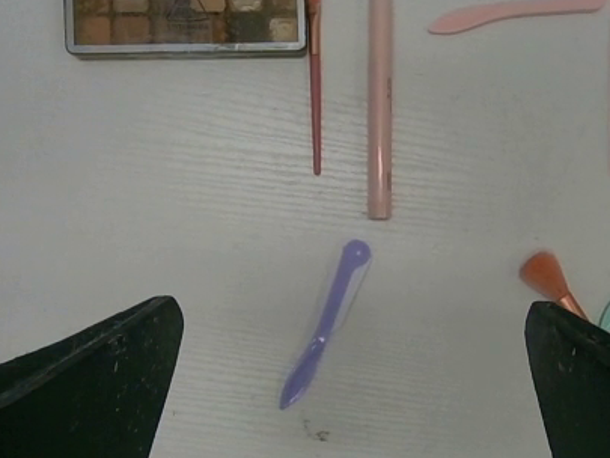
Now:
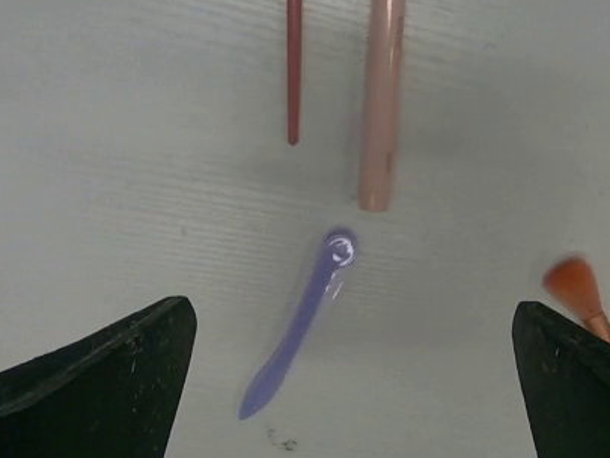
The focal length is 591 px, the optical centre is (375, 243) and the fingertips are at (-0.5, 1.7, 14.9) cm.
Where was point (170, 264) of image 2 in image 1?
[225, 273]
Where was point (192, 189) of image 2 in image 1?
[242, 213]
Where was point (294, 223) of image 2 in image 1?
[320, 235]
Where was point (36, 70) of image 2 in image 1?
[136, 131]
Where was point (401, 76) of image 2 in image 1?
[393, 120]
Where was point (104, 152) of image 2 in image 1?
[179, 188]
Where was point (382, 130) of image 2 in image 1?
[382, 159]
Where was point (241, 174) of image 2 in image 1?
[279, 199]
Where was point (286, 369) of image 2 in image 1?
[318, 360]
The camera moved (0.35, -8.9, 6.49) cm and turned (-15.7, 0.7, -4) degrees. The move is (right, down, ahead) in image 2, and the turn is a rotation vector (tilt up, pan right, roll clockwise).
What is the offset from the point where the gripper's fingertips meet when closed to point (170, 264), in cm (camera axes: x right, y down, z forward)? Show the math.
Match in image 1: (225, 273)
Lens distortion: small
Without the rotation = (225, 273) rotated by (15.7, -0.7, 4) degrees = (217, 97)
Disparity in y = 97 − 264 = -167 px
Pixels from centre = 97 − 243 = -146 px
Depth = (focal length × move down − pixels from centre × move ahead) / disparity = (591 × (-8.9) − (-146) × 6.49) / (-167) = (-5259.9 − (-947.54)) / (-167) = -4312.36 / (-167) = 25.8 cm
Right of the camera = (x − centre x) × depth / focal length = (170 − 375) × 25.8 / 591 = -8.9 cm
Down from the camera = (y − centre y) × depth / focal length = (264 − 243) × 25.8 / 591 = 0.9 cm
Offset = (right, down, depth) − fingertips = (-8.9, 0.9, 25.8) − (-0.5, 1.7, 14.9) = (-8.4, -0.8, 10.9) cm
Would the fingertips close on that exact spot? no
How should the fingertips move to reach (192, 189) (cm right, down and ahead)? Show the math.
Match in image 1: (242, 213)
Lens distortion: small
Without the rotation = (242, 213) rotated by (15.7, -0.7, 4) degrees = (235, 33)
Disparity in y = 33 − 189 = -156 px
Pixels from centre = 33 − 243 = -210 px
Depth = (focal length × move down − pixels from centre × move ahead) / disparity = (591 × (-8.9) − (-210) × 6.49) / (-156) = (-5259.9 − (-1362.9)) / (-156) = -3897 / (-156) = 25.0 cm
Right of the camera = (x − centre x) × depth / focal length = (192 − 375) × 25.0 / 591 = -7.7 cm
Down from the camera = (y − centre y) × depth / focal length = (189 − 243) × 25.0 / 591 = -2.3 cm
Offset = (right, down, depth) − fingertips = (-7.7, -2.3, 25.0) − (-0.5, 1.7, 14.9) = (-7.2, -4.0, 10.1) cm
Would the fingertips close on that exact spot? no
